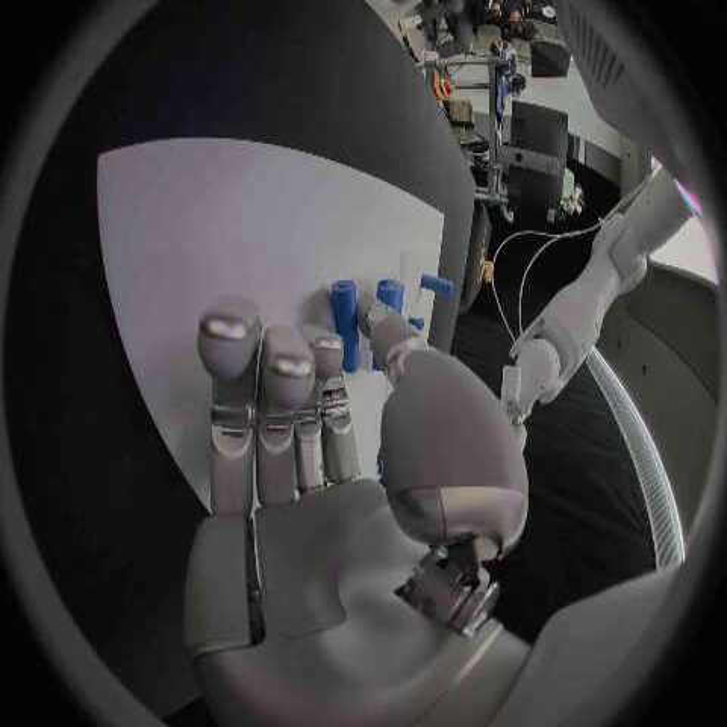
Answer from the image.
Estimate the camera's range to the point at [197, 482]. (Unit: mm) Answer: 91mm
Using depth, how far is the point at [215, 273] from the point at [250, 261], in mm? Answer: 19mm
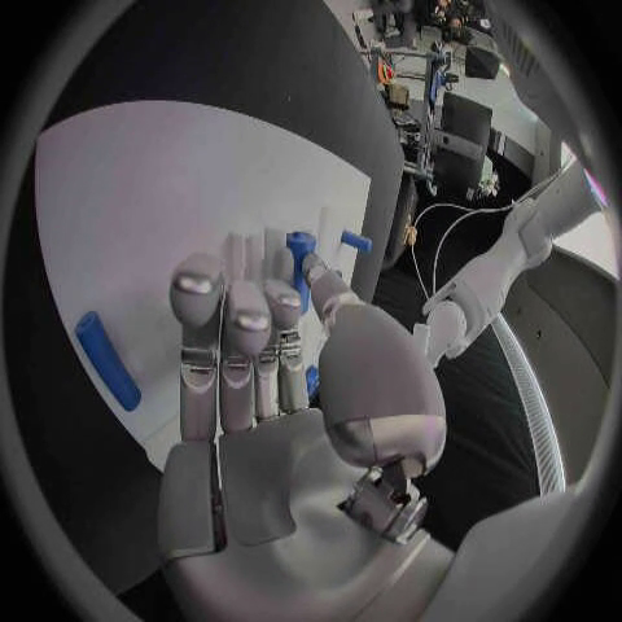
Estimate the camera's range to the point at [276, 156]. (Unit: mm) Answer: 119mm
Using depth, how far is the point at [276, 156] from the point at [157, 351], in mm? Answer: 148mm
